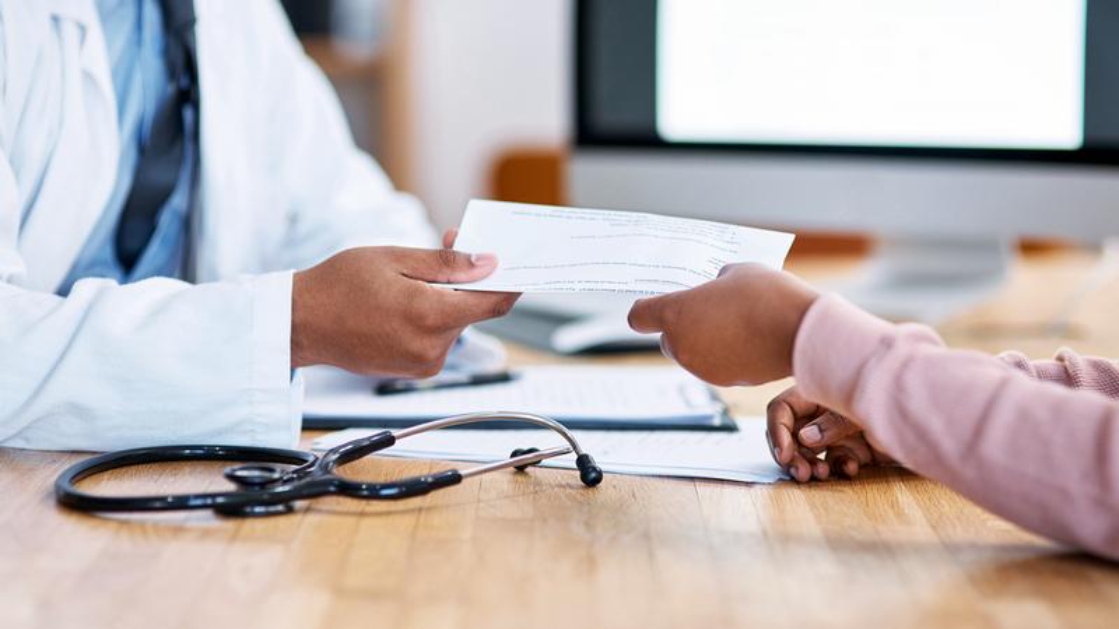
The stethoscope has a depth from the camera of 1.12 m.
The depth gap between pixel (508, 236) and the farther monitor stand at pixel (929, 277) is 0.67 m.
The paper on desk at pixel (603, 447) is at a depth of 1.23 m.
